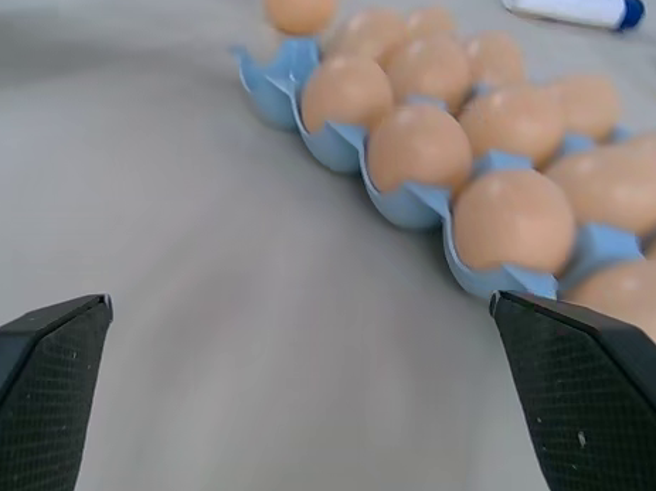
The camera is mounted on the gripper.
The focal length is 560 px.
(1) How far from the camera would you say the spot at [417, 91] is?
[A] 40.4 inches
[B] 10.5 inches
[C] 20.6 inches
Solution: B
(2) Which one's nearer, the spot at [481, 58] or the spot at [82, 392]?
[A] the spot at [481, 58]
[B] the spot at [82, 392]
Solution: B
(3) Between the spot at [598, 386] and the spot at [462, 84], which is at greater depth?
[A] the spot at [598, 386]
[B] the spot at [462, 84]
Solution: B
